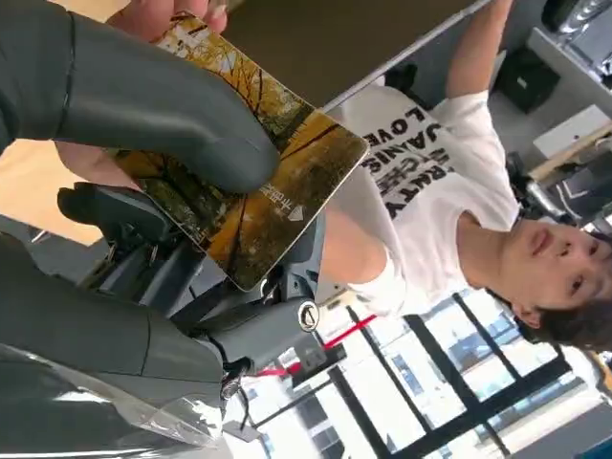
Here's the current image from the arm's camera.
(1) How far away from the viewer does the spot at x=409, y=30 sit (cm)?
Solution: Maybe 25.9 cm.
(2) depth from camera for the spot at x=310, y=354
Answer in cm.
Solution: Close to 328.7 cm.
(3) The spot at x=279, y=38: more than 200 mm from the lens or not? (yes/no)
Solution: yes
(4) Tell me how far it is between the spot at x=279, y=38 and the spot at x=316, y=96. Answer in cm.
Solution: Just about 10.1 cm.
